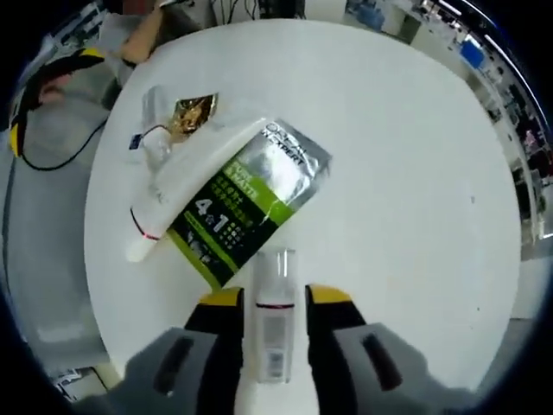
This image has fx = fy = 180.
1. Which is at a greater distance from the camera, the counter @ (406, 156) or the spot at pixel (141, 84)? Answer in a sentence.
Out of the counter @ (406, 156) and the spot at pixel (141, 84), the one further from the camera is the spot at pixel (141, 84).
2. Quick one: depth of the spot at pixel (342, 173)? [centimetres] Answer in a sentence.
The distance between the lens and the spot at pixel (342, 173) is 16.2 centimetres.
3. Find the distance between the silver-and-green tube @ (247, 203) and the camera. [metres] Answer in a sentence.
The silver-and-green tube @ (247, 203) appears at a camera distance of 0.152 metres.
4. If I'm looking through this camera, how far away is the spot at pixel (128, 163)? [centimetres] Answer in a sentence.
The camera sees the spot at pixel (128, 163) at a depth of 16.8 centimetres.
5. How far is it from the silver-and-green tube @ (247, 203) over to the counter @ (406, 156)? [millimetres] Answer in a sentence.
The real-world distance between the silver-and-green tube @ (247, 203) and the counter @ (406, 156) is approximately 190 millimetres.
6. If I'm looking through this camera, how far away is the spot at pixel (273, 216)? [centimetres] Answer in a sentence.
The spot at pixel (273, 216) is at a depth of 15.0 centimetres.
